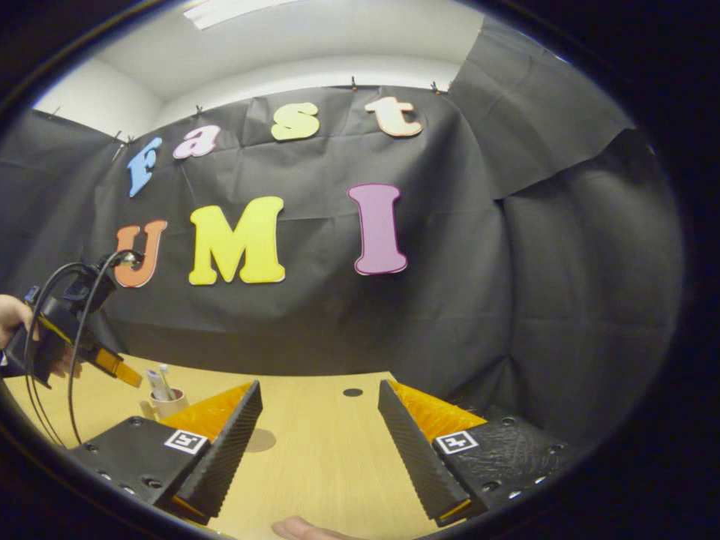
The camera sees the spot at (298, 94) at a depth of thirty-three inches.
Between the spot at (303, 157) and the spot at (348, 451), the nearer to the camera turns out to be the spot at (348, 451).
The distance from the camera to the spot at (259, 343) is twenty-seven inches.
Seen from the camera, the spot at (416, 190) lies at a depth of twenty-nine inches.
